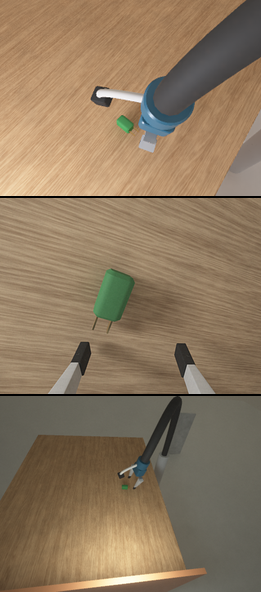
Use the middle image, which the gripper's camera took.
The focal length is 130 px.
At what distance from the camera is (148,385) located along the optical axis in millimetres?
164

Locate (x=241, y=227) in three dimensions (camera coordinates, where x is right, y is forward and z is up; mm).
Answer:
(108, 127, 66)

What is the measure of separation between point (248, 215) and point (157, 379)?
201 mm

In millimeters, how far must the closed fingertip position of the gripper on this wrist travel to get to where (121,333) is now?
20

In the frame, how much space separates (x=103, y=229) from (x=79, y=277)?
0.146 feet

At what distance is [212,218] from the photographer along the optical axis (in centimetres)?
11.9

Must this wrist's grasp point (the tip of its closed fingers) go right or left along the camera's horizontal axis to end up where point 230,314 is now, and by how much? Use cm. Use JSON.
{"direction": "right", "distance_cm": 11.7}

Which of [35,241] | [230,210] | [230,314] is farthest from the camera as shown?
[230,314]

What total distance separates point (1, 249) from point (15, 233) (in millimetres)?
16

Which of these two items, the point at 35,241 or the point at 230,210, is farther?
the point at 230,210

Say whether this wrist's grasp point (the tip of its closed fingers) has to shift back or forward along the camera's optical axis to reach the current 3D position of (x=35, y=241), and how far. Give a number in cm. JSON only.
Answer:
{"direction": "back", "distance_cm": 2.3}

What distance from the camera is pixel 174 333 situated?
0.148m

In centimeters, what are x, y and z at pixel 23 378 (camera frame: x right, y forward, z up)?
(-10.6, 13.0, -8.2)

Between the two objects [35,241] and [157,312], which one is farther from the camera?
[157,312]

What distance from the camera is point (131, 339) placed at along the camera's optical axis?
0.459 feet

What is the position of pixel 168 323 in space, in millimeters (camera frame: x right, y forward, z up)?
(41, 143, -30)

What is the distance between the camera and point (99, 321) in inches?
5.02

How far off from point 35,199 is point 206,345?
218 mm

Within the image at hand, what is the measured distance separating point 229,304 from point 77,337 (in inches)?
6.72

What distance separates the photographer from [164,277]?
12.7 cm

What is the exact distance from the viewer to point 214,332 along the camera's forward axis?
0.158 metres

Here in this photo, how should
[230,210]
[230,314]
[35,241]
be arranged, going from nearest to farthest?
[35,241]
[230,210]
[230,314]

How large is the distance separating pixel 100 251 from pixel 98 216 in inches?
1.03

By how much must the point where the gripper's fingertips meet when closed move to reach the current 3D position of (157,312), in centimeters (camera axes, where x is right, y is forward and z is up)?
(2.6, 1.3, 3.2)

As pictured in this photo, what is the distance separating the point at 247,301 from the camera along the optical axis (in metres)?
0.154

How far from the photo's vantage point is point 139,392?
16.4 cm
